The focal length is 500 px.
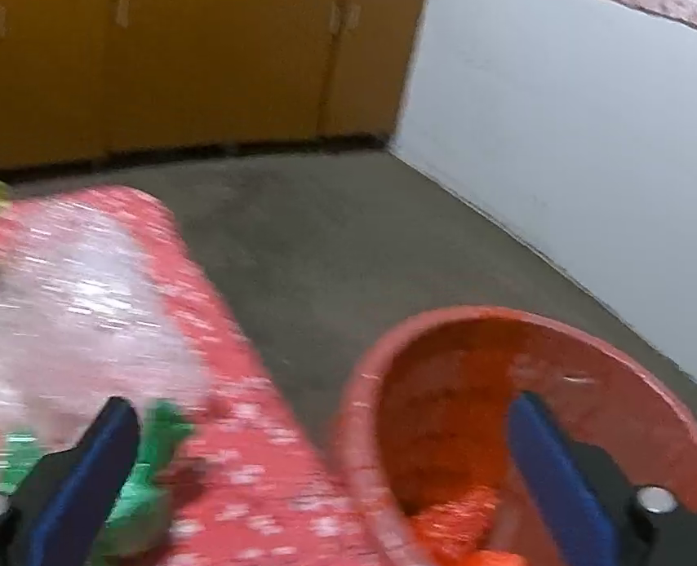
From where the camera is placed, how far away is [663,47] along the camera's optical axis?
3.467ft

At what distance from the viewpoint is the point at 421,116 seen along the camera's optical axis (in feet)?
6.264

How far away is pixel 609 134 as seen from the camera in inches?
49.98

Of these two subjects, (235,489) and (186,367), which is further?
(186,367)

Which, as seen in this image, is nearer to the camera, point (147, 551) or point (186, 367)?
point (147, 551)

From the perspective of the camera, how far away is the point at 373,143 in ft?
6.886

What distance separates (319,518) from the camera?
0.718 ft

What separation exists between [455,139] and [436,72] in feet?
0.910

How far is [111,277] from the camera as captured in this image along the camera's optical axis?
0.902 ft

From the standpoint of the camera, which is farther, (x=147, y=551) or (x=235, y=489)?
(x=235, y=489)

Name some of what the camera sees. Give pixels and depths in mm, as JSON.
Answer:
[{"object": "green foil wrapper", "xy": [148, 483], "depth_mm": 186}, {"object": "basket", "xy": [531, 320], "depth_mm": 396}]

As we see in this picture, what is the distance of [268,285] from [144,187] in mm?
610

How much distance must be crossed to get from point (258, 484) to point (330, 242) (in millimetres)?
1202

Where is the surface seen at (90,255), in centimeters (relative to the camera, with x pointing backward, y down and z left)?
(-28.3, -1.6, 15.9)

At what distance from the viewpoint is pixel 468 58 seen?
1.637 m

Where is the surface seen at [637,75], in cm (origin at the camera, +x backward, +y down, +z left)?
(-114.8, -56.5, -81.0)

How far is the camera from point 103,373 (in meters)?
0.220

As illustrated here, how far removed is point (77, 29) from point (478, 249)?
4.581 feet
